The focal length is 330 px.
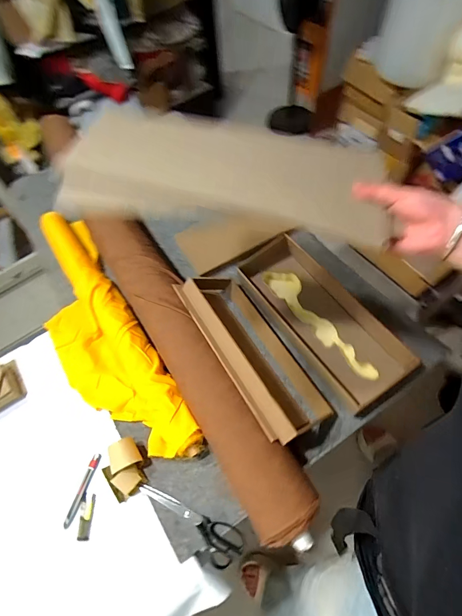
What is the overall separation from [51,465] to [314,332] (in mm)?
668

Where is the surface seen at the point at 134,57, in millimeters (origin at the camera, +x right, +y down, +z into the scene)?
(-540, -1405, 1865)

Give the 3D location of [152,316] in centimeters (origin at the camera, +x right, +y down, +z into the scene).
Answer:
(-17.8, 1.9, 76.0)

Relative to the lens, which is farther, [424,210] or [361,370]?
[361,370]

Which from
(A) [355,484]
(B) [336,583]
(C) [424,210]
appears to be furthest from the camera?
(A) [355,484]

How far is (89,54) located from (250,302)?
1.652 metres

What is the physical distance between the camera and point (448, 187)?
1300mm

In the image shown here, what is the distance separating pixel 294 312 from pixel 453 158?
0.947 m

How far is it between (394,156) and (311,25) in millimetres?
1201

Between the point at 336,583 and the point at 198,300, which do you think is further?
the point at 198,300

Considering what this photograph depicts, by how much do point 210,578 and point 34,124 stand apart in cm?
207.9

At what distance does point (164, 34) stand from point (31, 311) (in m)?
1.723

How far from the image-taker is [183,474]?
2.276 ft

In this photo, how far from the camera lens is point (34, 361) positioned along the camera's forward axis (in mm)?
844

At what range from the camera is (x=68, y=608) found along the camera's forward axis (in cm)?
60.3

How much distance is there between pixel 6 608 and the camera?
0.613 metres

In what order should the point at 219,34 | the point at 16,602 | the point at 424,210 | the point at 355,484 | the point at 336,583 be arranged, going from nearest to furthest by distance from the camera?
the point at 424,210 < the point at 336,583 < the point at 16,602 < the point at 355,484 < the point at 219,34

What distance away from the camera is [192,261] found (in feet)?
3.217

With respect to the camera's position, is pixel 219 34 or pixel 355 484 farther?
pixel 219 34

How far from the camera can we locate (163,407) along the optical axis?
2.306ft

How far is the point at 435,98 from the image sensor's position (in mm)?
1136

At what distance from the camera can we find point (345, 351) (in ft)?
2.493

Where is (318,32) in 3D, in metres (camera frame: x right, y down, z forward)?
(0.540, -1.694, 2.048)
